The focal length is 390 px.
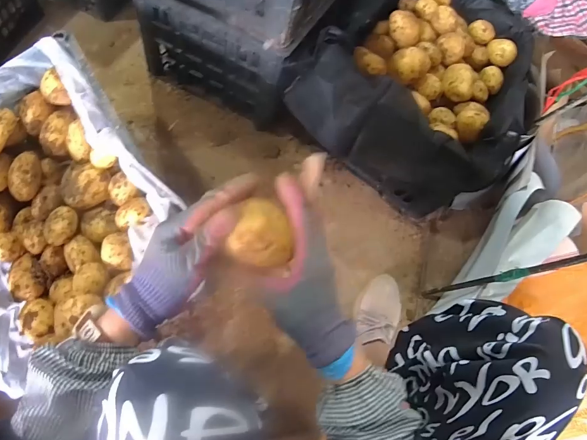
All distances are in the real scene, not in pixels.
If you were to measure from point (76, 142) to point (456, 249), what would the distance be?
83.6cm

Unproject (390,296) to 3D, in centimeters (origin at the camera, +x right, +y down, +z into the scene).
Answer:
(20.0, 15.4, 76.9)

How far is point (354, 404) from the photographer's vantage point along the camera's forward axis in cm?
33.4

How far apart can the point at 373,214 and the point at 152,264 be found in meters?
0.628

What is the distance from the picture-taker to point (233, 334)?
0.719 metres

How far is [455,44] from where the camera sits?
75.0cm

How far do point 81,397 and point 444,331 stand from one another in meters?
0.421

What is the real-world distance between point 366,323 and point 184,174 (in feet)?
1.607

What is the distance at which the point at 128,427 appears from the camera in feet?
0.664

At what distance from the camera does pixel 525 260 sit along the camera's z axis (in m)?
0.610

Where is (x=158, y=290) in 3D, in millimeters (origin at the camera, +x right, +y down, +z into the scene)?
(-113, 59, 311)

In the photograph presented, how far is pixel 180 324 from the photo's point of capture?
28.82 inches

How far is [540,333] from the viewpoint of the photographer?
1.093ft

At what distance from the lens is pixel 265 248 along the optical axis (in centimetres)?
32.9

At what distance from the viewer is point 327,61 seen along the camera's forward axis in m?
0.600

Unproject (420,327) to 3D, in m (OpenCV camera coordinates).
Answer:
(0.184, 0.151, 0.524)
